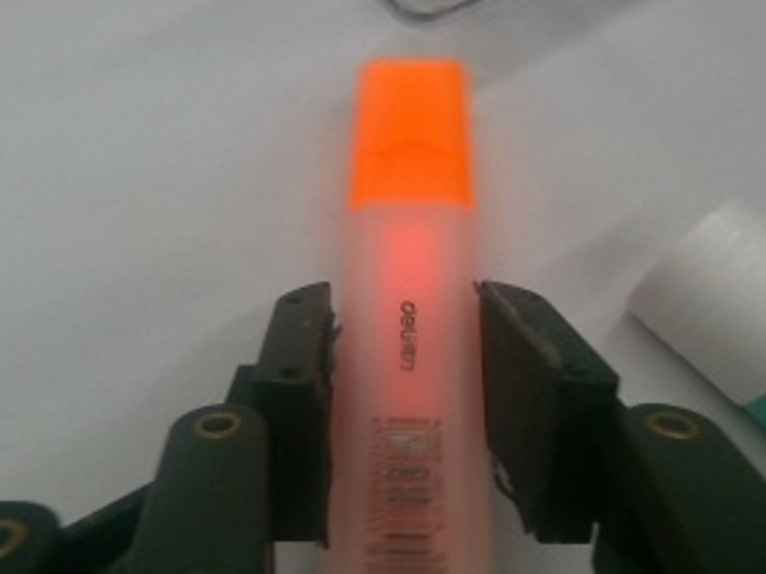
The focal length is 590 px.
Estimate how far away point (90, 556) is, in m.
0.07
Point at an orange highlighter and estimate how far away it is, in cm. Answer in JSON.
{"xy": [407, 567], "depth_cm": 7.3}
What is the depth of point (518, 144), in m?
0.14
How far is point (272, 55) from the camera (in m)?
0.15
